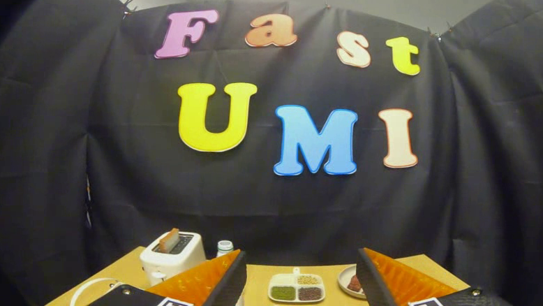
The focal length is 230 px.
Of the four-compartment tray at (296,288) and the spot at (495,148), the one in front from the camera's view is the four-compartment tray at (296,288).
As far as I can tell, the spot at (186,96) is 84.2cm from the camera.
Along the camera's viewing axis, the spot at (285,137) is 87.7cm out.
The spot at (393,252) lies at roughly 80.9cm from the camera.
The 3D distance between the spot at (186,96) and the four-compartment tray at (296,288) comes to 84.7cm.
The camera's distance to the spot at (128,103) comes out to 80.8cm.
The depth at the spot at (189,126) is 83.0cm.
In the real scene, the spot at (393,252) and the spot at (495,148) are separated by 71.6cm, point to point.
